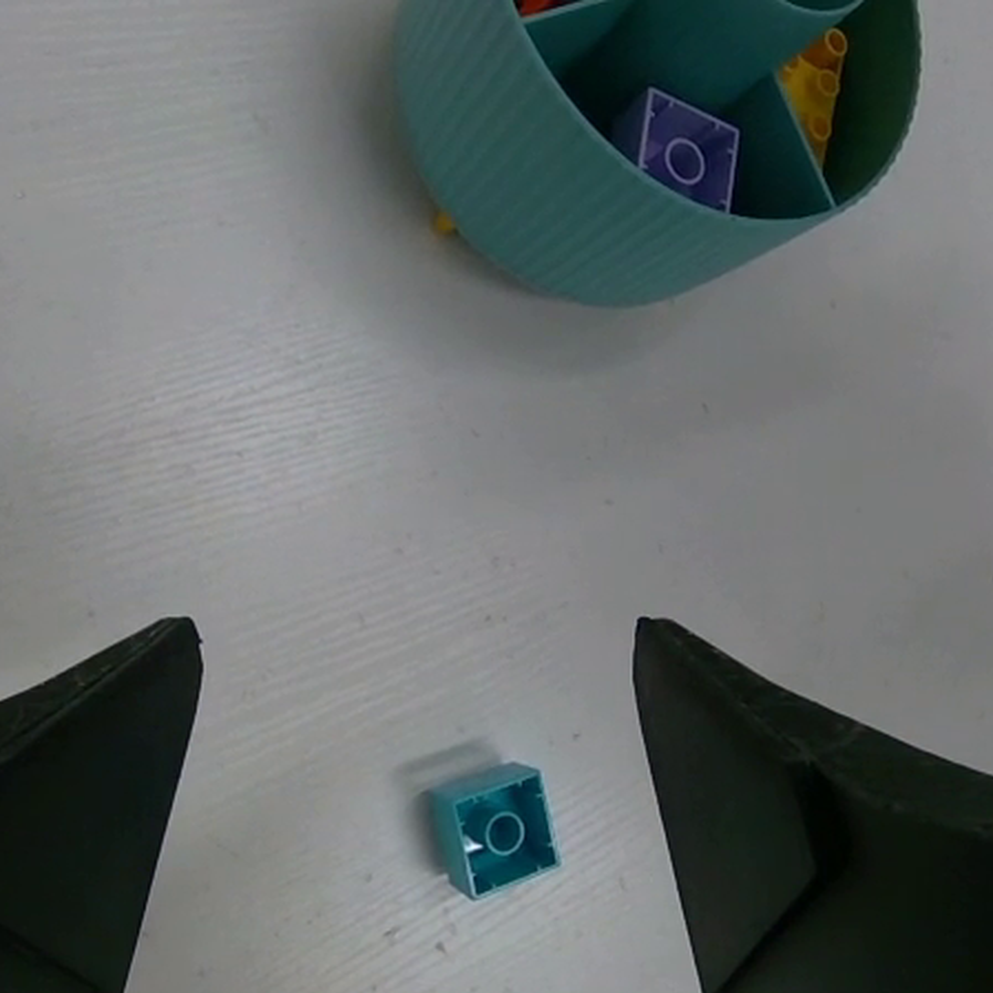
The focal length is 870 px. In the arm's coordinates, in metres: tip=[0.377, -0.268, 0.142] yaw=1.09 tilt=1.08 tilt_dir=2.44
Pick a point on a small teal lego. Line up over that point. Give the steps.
Small teal lego: at (489, 817)
Where the gripper would land: (271, 653)
Gap right in the image ≈ 0.065 m
Gap up in the image ≈ -0.051 m
Image right, in the arm's axes = (cos(yaw), sin(yaw)) = (cos(1.09), sin(1.09)) = (0.462, 0.887)
Image up, in the arm's axes = (-sin(yaw), cos(yaw)) = (-0.887, 0.462)
Move = gap right * image right + gap up * image up = 0.065 * (0.462, 0.887) + (-0.051) * (-0.887, 0.462) = (0.075, 0.034) m
Goal = tip + move = (0.377, -0.268) + (0.075, 0.034) = (0.452, -0.234) m
Length of the move = sqrt(0.075^2 + 0.034^2) = 0.082 m
Lined up before the move (within 0.02 m)? 0.082 >= 0.02, so no
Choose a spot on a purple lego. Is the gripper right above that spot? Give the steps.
Purple lego: at (682, 144)
Where the gripper would land: (271, 653)
Gap right in the image ≈ 0.092 m
Gap up in the image ≈ 0.137 m
Image right, in the arm's axes = (cos(yaw), sin(yaw)) = (cos(1.09), sin(1.09)) = (0.462, 0.887)
Image up, in the arm's axes = (-sin(yaw), cos(yaw)) = (-0.887, 0.462)
Move = gap right * image right + gap up * image up = 0.092 * (0.462, 0.887) + 0.137 * (-0.887, 0.462) = (-0.079, 0.145) m
Goal = tip + move = (0.377, -0.268) + (-0.079, 0.145) = (0.298, -0.123) m
Length of the move = sqrt((-0.079)^2 + 0.145^2) = 0.165 m
Lined up (within 0.02 m)? 0.165 >= 0.02, so no
